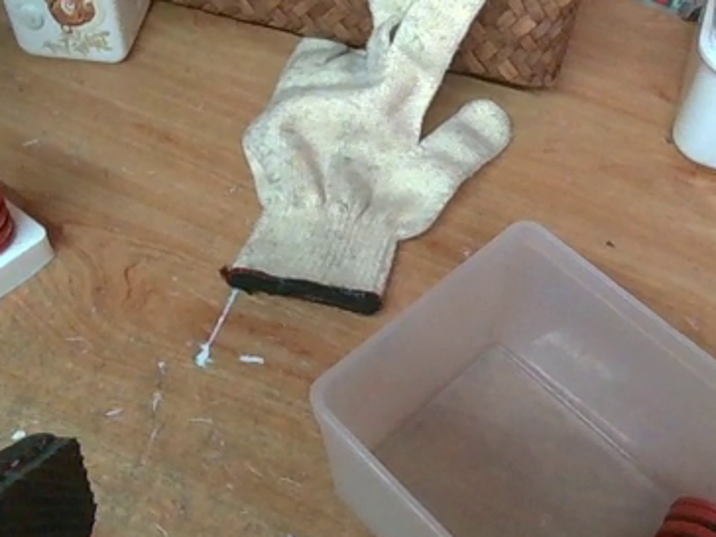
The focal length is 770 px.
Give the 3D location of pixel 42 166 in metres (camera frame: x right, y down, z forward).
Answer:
(-0.149, -0.049, 0.376)

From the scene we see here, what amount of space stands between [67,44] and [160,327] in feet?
0.588

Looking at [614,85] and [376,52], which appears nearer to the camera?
[376,52]

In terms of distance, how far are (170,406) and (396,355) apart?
0.098m

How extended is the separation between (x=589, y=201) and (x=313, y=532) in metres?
0.210

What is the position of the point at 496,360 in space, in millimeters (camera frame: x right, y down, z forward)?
(59, 39, 324)

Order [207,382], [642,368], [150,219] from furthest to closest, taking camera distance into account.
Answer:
[150,219] → [207,382] → [642,368]

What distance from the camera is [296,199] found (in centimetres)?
35.4

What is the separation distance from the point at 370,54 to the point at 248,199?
0.320 ft

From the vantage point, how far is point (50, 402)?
306 mm

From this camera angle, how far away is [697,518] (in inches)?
10.19

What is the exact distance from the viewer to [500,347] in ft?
1.075

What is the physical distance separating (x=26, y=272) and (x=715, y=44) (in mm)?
332

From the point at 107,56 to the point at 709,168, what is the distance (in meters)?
0.333

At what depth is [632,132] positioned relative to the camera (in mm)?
415

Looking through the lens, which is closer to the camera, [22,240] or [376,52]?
[22,240]

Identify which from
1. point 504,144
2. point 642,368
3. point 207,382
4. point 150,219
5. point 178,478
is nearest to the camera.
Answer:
point 642,368

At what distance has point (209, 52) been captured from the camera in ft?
1.423

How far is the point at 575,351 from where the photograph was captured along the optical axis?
11.50 inches

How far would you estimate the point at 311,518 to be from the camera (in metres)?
0.283

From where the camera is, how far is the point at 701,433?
0.261 m

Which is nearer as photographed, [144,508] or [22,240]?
[144,508]

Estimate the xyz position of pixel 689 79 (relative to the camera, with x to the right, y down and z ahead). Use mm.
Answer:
(182, -103, 396)
